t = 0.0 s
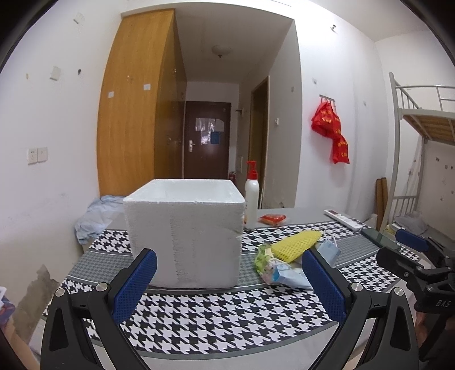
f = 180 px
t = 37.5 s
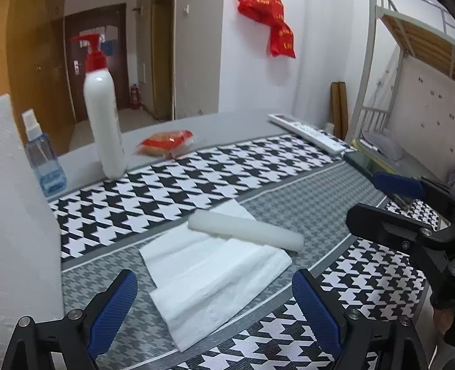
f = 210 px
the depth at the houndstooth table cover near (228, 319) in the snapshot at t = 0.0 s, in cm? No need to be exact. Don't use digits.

Twenty-two centimetres.

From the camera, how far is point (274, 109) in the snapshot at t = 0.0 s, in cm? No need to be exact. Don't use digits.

One hundred ninety centimetres.

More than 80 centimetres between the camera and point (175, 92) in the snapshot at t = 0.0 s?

Yes.

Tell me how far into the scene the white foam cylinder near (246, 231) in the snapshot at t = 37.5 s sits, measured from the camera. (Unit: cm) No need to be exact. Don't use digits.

Eighteen centimetres.

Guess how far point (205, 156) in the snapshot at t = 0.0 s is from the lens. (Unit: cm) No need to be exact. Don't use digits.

Three hundred eighty-eight centimetres.

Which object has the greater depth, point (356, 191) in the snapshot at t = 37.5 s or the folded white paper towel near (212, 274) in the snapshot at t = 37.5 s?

Point (356, 191) in the snapshot at t = 37.5 s.

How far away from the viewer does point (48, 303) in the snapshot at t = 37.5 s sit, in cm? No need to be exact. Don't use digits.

Eight centimetres.

